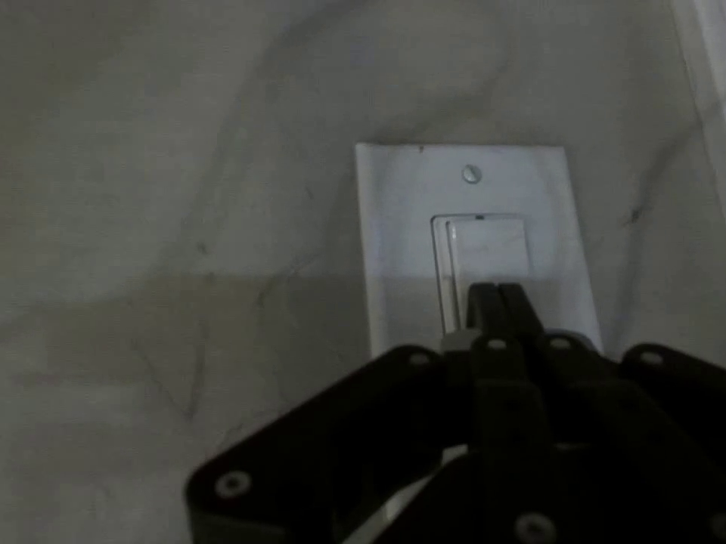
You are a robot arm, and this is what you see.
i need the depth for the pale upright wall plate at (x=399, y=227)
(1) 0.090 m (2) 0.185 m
2
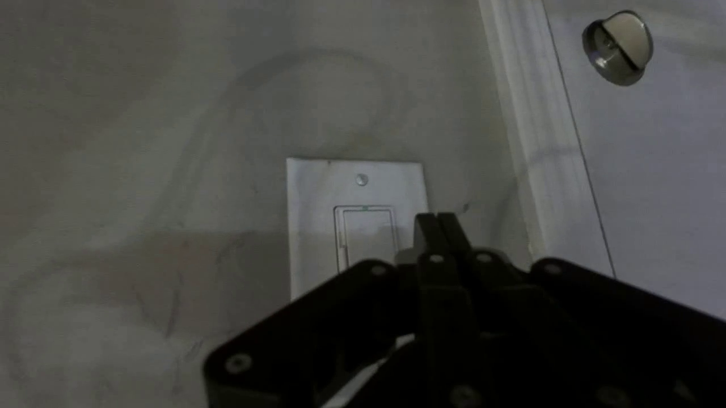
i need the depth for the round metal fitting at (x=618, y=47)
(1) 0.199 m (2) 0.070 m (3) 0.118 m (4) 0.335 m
4
